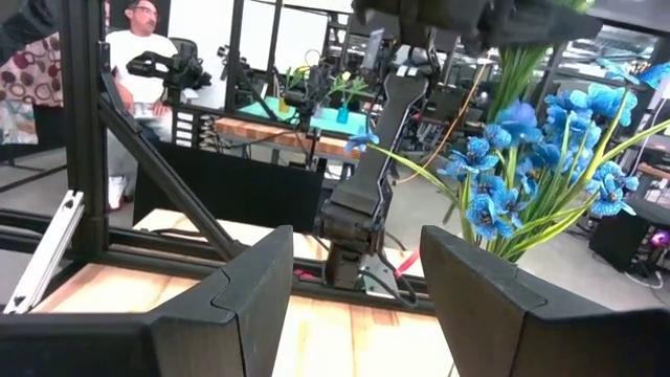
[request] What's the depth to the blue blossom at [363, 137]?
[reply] 51.2 cm
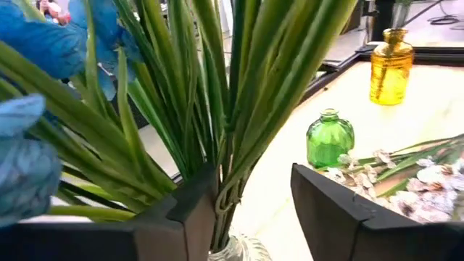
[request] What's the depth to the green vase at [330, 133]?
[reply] 31.0 cm
